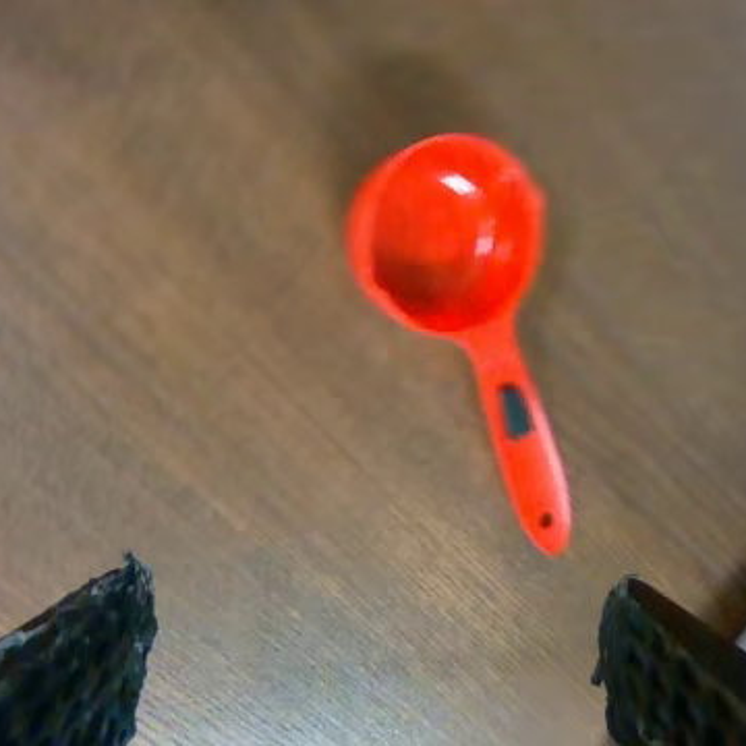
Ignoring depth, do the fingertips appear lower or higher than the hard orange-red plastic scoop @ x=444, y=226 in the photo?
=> Lower.
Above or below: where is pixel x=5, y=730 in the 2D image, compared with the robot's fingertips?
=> Below.
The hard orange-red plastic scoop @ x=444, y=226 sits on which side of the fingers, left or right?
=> Right.
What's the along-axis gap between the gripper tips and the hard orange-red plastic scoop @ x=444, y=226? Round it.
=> Roughly 6 inches.
